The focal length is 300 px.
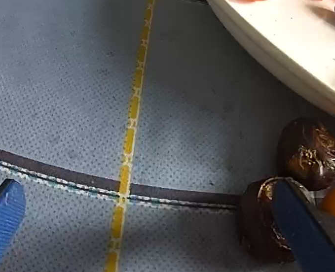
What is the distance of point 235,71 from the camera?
19.1 cm

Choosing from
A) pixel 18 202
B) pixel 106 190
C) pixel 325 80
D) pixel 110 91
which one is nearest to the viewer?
pixel 18 202

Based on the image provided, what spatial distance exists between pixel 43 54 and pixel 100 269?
12.3 centimetres

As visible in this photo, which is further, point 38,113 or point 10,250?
point 38,113

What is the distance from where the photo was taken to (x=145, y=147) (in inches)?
5.83

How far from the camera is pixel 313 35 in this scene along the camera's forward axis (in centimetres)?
22.7

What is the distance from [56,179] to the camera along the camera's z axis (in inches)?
5.05

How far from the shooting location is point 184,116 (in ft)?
0.535

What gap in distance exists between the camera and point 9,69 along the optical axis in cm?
15.2

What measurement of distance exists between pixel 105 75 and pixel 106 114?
2.7 centimetres

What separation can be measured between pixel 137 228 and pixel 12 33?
0.140 metres

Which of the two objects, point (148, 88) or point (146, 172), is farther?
point (148, 88)

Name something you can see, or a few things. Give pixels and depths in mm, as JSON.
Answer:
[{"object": "blue checked cloth", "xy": [54, 21], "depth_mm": 180}, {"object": "dark fruit", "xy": [256, 227], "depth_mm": 121}]

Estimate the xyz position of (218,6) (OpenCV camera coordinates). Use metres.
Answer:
(0.032, -0.077, 0.169)

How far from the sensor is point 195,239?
12.9 centimetres

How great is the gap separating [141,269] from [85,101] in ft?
0.288

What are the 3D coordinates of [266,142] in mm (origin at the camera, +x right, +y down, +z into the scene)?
(56, 4, 165)

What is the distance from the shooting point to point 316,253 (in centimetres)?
8.0
